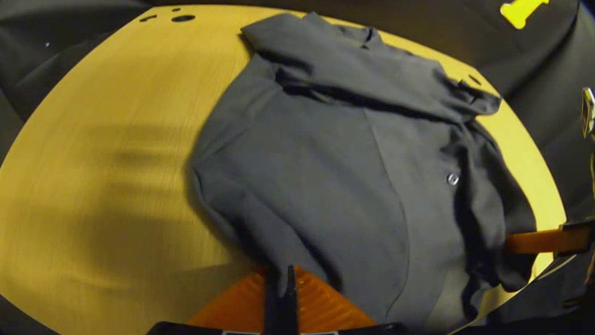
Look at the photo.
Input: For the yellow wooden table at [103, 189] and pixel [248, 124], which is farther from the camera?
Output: Pixel [248, 124] is deeper.
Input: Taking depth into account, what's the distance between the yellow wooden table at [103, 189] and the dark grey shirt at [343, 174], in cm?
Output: Best guess: 23.6 centimeters.
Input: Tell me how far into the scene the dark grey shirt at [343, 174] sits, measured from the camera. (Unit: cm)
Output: Approximately 23.5 centimeters.
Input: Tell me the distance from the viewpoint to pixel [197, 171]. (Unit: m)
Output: About 0.199 meters from the camera.
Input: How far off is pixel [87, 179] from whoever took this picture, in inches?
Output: I'd estimate 6.7 inches.
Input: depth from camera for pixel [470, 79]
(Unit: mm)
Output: Somewhere near 555 millimeters.
